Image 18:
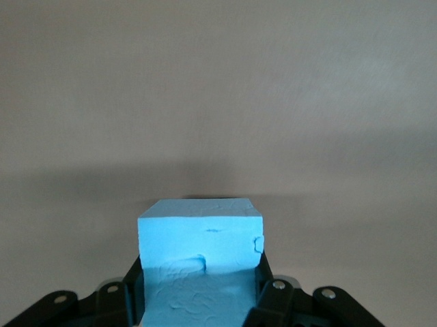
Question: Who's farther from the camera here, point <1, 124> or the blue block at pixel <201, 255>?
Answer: point <1, 124>

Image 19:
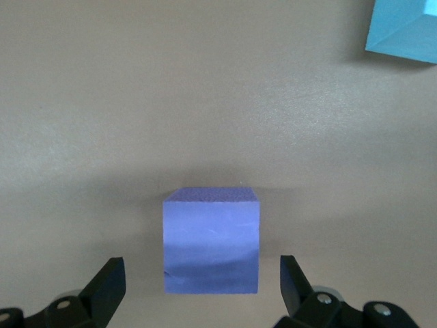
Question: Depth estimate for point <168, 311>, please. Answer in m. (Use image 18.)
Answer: 0.123

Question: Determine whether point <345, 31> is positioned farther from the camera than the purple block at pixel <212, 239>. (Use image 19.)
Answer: Yes

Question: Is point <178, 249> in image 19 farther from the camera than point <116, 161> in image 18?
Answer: No

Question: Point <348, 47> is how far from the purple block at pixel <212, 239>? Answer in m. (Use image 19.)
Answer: 0.180

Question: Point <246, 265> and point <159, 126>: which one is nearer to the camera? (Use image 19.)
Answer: point <246, 265>

